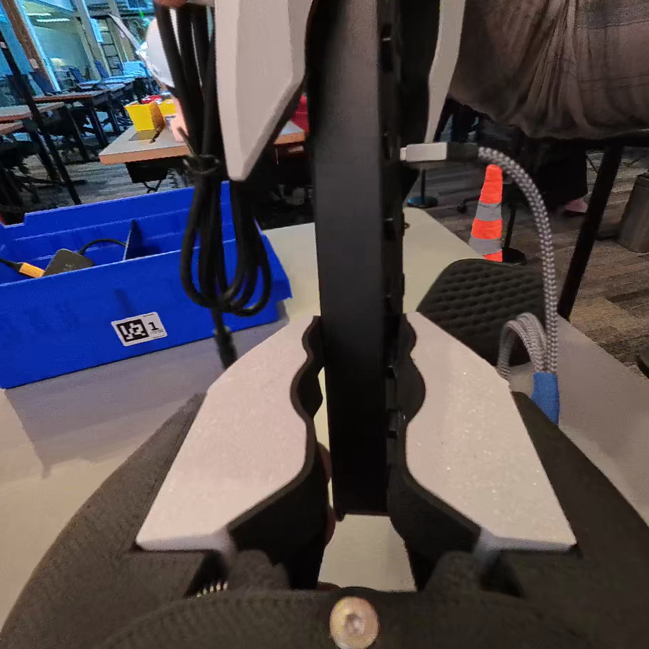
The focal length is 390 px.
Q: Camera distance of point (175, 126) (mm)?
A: 1618 mm.
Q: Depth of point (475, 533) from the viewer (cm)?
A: 5.9 cm.
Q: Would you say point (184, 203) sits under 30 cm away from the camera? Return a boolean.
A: False
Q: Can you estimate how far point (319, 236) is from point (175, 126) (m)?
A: 1.756 m.
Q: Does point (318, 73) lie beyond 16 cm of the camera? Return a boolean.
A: False
